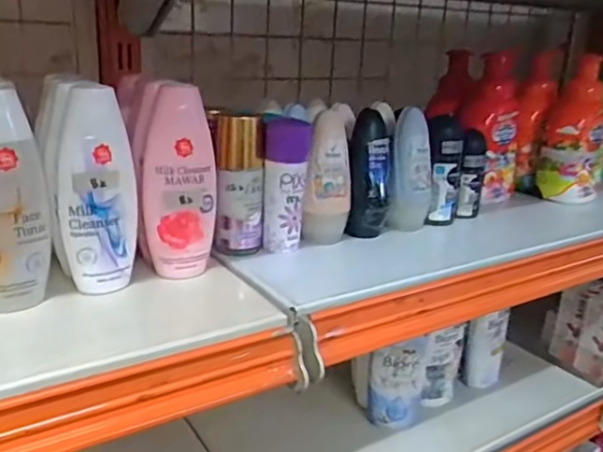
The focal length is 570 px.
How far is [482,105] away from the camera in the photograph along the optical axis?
0.646 metres

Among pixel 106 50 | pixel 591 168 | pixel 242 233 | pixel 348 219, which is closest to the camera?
pixel 242 233

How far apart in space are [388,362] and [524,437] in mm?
184

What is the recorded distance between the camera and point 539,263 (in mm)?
512

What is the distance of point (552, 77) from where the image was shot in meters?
0.674

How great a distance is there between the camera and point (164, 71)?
690 millimetres

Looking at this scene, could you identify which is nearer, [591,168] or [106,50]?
[106,50]

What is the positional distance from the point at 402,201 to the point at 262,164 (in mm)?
145

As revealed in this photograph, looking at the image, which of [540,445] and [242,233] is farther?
[540,445]

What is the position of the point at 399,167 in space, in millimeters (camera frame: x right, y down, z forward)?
(88, -53, 517)

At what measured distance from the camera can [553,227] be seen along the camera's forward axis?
0.665 m

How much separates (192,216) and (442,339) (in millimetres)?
317

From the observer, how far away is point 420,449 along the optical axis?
61.0cm

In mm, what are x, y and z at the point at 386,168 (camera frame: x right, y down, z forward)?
(75, -51, 509)

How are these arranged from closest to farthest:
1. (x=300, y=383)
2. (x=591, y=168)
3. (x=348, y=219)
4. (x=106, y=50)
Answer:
(x=300, y=383), (x=348, y=219), (x=106, y=50), (x=591, y=168)

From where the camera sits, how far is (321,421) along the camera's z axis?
2.097ft

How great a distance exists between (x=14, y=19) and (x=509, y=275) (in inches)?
20.68

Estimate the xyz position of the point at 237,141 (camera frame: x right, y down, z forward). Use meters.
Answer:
(-0.049, -0.065, 0.437)

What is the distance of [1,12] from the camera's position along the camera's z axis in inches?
21.50

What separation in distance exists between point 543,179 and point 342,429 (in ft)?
1.209

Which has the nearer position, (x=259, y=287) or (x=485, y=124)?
(x=259, y=287)

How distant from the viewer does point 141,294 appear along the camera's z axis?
0.422m

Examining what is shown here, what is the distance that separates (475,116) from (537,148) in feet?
0.288
